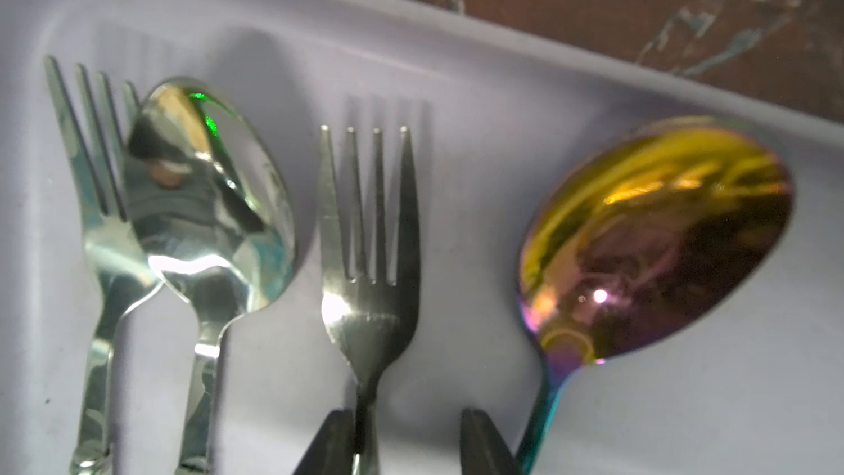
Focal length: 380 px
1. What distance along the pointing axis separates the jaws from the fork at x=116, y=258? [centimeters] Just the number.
1.5
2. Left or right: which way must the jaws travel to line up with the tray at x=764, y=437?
right
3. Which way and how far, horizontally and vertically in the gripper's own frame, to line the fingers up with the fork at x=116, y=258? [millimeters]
72 to the left, then 38 up
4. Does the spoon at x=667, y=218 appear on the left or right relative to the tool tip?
right
